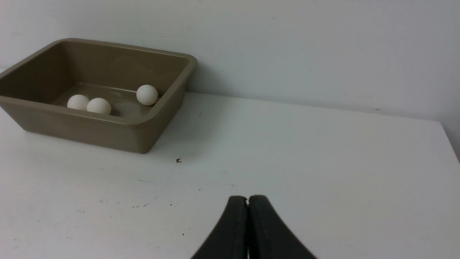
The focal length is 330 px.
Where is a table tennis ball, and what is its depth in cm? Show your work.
Location: (146, 94)
Edges: (142, 103), (151, 85)
Size in pixels = sqrt((151 - 142)^2 + (103 - 85)^2) = 20 px
Real size ≈ 3.9 cm
Depth = focal length * real size / size in pixels = 330 * 3.9 / 20 = 64.3 cm
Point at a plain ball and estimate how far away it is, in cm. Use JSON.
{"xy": [79, 101], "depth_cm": 59.3}
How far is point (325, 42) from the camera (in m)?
0.572
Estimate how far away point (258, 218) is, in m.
0.096
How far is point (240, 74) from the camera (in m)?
0.647
